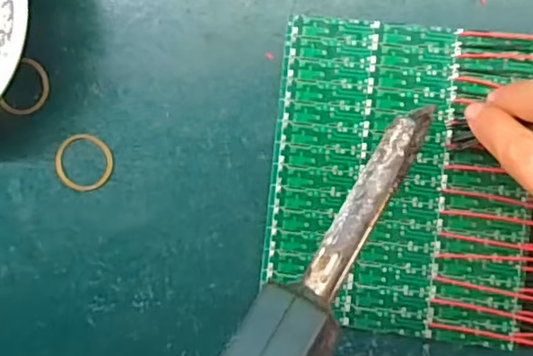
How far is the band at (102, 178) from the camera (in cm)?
32.0
